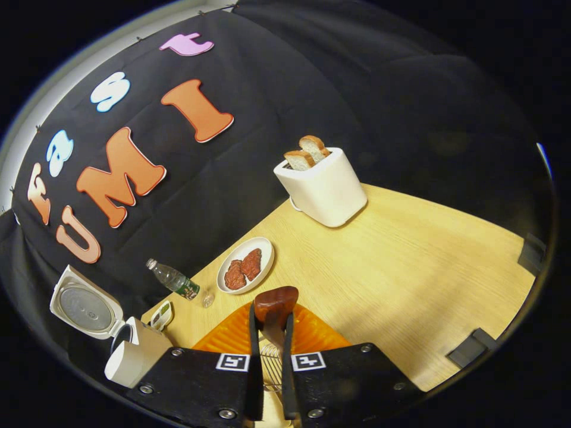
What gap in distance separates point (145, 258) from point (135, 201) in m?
0.292

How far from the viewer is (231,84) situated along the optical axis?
0.548 meters

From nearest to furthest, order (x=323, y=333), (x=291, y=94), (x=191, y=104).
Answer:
(x=323, y=333)
(x=191, y=104)
(x=291, y=94)

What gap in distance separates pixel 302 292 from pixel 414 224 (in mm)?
252

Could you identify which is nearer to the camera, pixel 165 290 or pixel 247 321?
pixel 247 321

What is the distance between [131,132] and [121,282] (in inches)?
31.34

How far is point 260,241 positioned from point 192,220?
318mm

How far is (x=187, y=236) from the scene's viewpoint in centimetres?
68.3

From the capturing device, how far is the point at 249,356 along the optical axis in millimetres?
62

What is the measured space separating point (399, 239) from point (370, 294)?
121 mm

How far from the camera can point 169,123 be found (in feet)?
1.714

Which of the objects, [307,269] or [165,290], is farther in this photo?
[165,290]

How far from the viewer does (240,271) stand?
0.487 meters

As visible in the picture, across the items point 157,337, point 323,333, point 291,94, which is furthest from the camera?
point 291,94

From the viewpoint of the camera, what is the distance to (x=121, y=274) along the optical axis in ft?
2.031

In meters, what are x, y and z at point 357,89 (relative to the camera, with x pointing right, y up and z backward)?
(0.295, 0.548, -0.553)

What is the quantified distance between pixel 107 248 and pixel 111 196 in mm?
284

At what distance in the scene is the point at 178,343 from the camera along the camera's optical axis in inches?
14.32

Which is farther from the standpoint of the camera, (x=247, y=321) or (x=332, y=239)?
(x=332, y=239)

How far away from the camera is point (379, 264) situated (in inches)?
11.06

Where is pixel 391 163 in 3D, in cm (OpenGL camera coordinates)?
(47.0, 25.3, -72.1)

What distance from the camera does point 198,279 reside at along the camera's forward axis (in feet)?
2.060

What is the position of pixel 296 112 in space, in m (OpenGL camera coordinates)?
(0.052, 0.452, -0.655)
